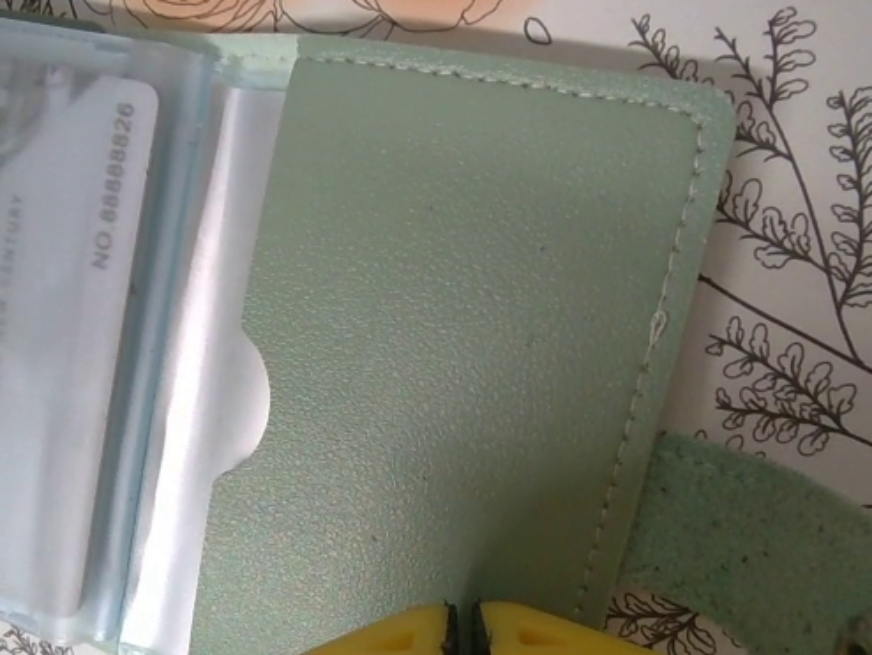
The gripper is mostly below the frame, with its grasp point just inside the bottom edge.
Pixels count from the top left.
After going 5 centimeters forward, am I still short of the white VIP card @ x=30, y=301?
Nope.
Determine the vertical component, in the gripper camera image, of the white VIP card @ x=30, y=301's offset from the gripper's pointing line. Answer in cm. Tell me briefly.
3.6 centimeters up.
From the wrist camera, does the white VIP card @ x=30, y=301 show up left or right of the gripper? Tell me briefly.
It's left for the white VIP card @ x=30, y=301.
